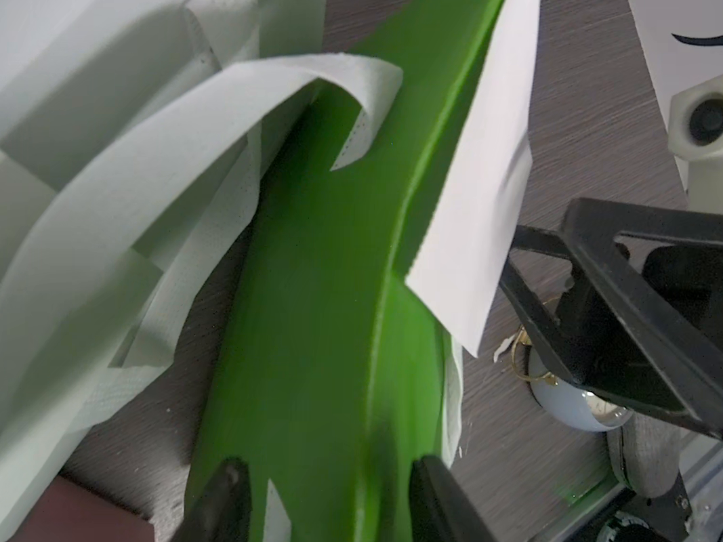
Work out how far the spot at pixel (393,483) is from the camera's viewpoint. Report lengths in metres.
0.104 metres
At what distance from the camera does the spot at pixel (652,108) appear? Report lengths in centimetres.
50.8 centimetres
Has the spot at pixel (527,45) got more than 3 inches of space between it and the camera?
yep
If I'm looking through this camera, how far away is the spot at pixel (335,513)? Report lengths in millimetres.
102 millimetres
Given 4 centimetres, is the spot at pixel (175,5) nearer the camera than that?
nope
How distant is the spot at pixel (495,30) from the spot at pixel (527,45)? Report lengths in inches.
0.9 inches
